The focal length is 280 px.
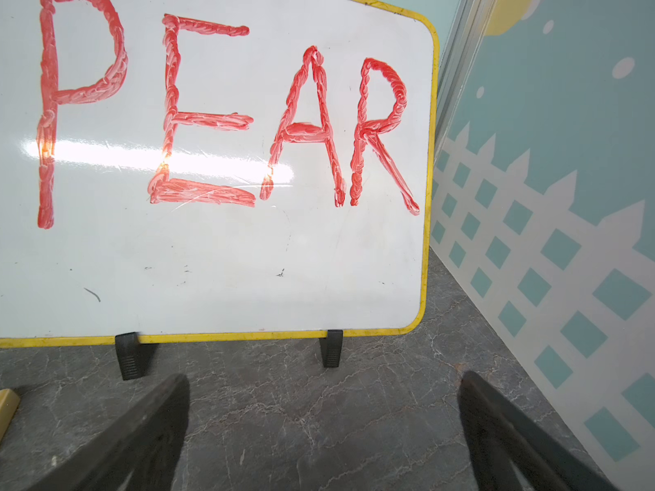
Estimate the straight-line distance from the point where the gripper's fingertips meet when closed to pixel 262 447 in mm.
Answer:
126

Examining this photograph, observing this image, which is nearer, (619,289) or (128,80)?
(128,80)

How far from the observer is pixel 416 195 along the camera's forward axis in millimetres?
271

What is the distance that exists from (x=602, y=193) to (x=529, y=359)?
17.4cm

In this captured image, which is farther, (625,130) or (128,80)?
(625,130)

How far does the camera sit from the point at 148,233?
0.690ft

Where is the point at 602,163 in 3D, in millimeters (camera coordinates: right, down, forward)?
(239, -67, 240)

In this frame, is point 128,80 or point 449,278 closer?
point 128,80

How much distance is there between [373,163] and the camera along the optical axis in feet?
0.845

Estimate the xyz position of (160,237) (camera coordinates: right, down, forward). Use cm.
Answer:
(-13.1, -0.6, 21.3)

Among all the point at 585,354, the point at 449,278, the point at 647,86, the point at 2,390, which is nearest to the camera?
the point at 2,390

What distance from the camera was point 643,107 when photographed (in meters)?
0.214

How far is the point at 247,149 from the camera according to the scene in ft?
0.746

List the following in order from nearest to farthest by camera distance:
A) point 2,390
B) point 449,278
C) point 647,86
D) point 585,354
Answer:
point 2,390 < point 647,86 < point 585,354 < point 449,278

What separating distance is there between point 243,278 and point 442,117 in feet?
1.391

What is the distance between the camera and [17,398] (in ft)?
0.586

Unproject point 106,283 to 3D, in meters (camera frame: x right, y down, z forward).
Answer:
(-0.165, 0.026, 0.204)

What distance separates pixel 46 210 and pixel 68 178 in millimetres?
26

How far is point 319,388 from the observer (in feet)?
0.739

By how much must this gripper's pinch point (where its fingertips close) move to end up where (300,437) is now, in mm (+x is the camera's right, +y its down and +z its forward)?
(-18, 77, 99)

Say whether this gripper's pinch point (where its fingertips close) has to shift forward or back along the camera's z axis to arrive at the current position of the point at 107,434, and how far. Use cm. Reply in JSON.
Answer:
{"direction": "back", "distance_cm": 3.5}

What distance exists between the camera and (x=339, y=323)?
251 mm

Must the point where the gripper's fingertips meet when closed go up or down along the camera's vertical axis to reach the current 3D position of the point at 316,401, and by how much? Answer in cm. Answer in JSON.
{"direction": "down", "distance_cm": 6.5}

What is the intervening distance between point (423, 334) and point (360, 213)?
13.7cm

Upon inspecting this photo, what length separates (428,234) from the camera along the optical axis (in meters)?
0.274

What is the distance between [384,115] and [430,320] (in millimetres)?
207

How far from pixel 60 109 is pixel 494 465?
0.304m
